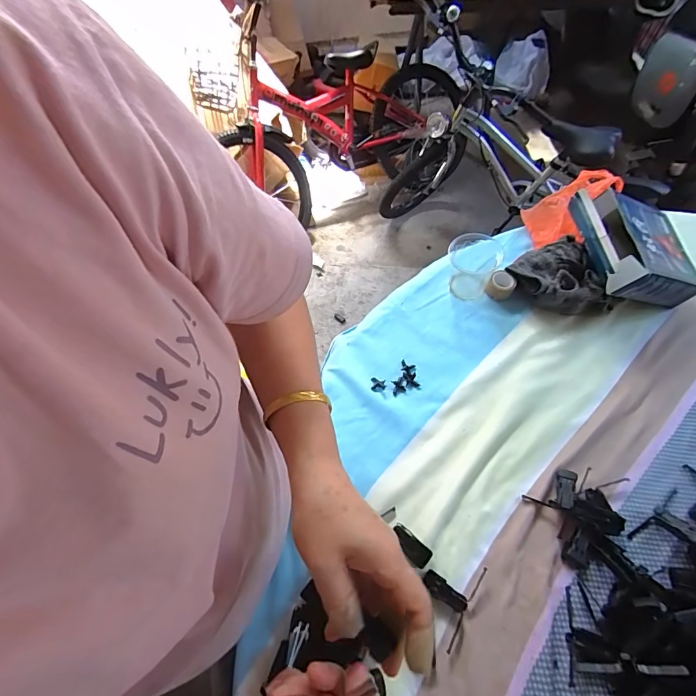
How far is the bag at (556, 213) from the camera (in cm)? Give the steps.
Endpoints: (530, 240), (622, 180)
Real size ≈ 17.1 cm
Apparent size = sqrt((622 - 530)^2 + (240 - 180)^2) = 110 px
Focal length ≈ 400 px
Distance from the camera = focal length * real size / apparent size = 400 * 17.1 / 110 = 62.2 cm
